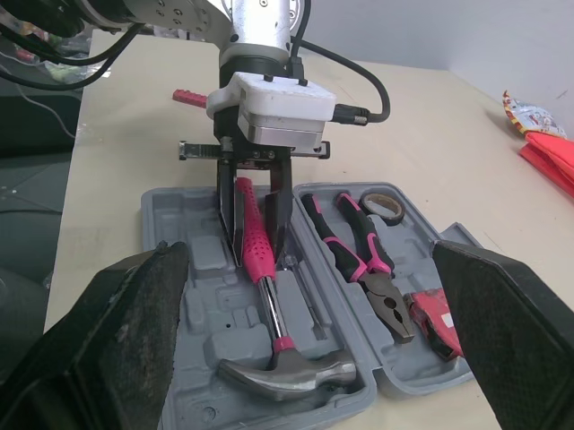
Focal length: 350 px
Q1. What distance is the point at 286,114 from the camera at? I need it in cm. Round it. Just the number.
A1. 17

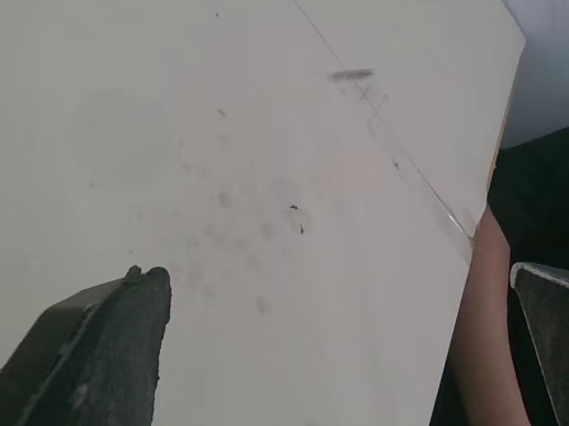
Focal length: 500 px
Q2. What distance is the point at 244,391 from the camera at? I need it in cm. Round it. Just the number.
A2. 20

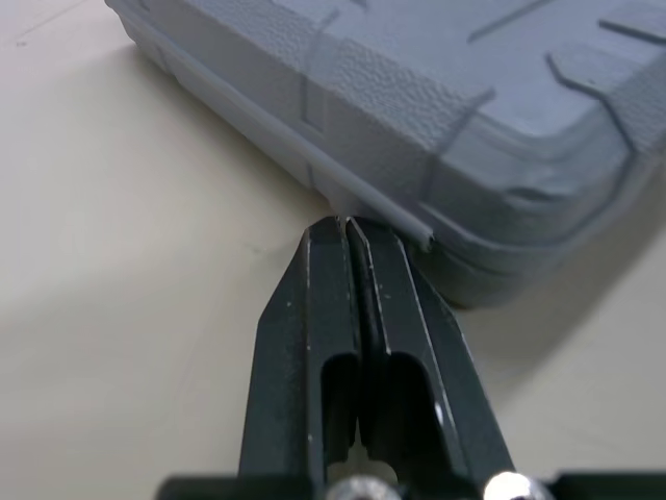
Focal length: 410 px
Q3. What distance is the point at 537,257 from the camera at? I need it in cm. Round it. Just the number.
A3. 7

